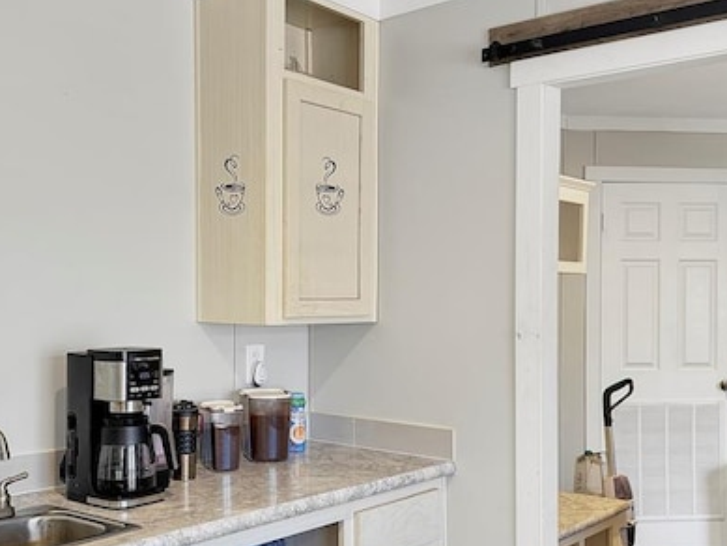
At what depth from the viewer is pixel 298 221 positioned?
8.62 feet

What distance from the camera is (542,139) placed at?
8.49 feet

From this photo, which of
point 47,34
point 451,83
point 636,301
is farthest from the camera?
point 636,301

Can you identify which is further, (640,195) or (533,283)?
(640,195)

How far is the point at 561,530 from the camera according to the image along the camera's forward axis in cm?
324

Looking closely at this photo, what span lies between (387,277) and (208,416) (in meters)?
0.78

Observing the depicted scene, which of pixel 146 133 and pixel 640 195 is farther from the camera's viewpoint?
pixel 640 195

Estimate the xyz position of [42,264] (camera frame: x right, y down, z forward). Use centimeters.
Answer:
(-88, -2, 230)

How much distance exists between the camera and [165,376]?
7.95 feet

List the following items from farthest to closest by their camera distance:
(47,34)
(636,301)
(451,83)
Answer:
(636,301), (451,83), (47,34)

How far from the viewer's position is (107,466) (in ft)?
6.86

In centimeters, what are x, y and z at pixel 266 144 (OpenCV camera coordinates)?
(-29, -38, 255)

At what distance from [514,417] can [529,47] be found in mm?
1100

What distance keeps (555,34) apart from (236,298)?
1216 millimetres

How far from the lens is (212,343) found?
2.79m

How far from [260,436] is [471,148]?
1131 mm

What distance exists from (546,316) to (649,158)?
268cm

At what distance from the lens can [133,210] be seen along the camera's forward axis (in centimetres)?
256

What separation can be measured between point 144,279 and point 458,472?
116 cm

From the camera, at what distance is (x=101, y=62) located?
248 cm

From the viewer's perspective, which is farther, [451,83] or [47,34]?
[451,83]

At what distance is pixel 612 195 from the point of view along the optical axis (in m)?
4.86

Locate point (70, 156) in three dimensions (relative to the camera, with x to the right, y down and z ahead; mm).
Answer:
(-824, -327, 2379)
